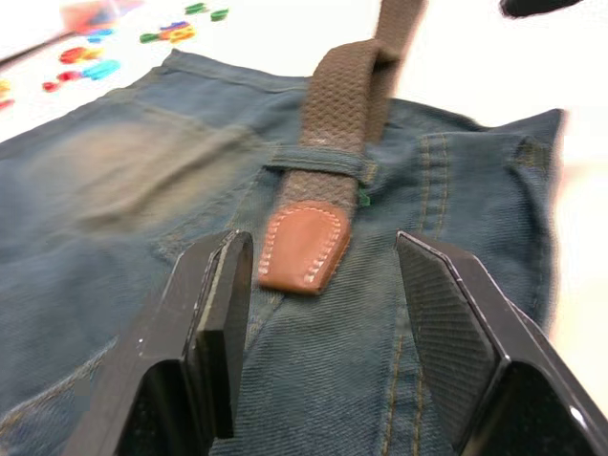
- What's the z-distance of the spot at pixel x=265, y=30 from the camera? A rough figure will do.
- Roughly 0.41 metres.
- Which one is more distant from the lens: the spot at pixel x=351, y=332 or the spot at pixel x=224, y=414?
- The spot at pixel x=351, y=332 is deeper.
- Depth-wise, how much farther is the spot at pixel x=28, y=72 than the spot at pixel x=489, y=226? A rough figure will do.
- by 0.31 metres
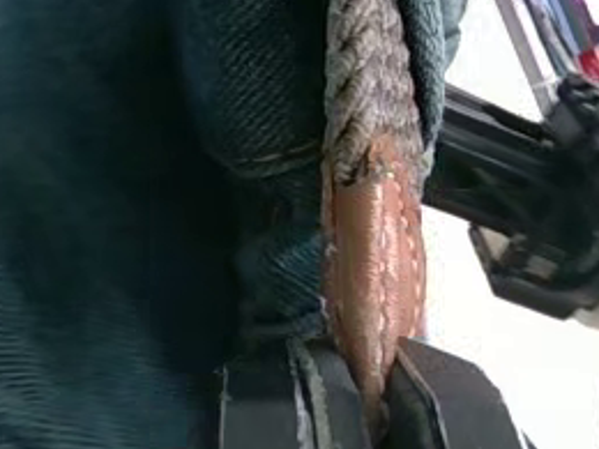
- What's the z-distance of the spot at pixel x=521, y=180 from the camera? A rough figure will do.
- Roughly 0.23 metres.
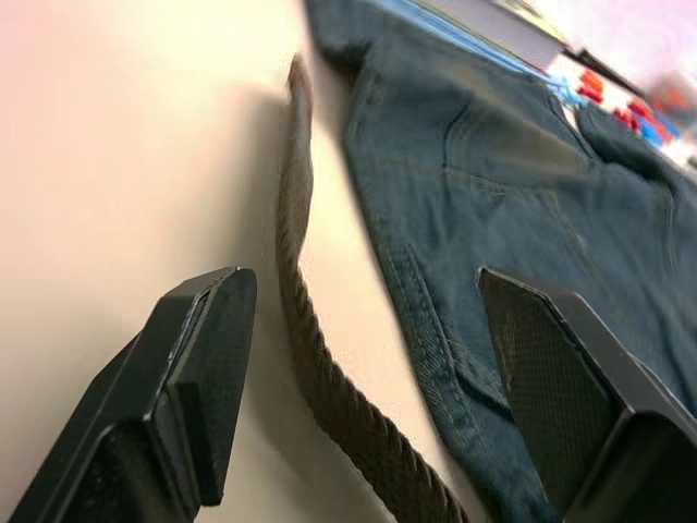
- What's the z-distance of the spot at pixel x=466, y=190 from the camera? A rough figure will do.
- Roughly 0.21 metres.
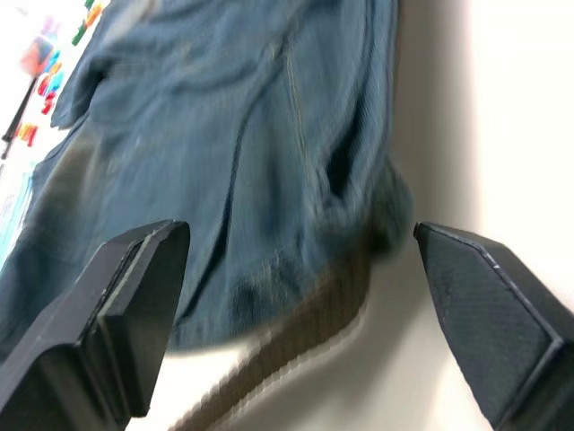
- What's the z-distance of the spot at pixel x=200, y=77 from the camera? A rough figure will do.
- Roughly 0.24 metres.
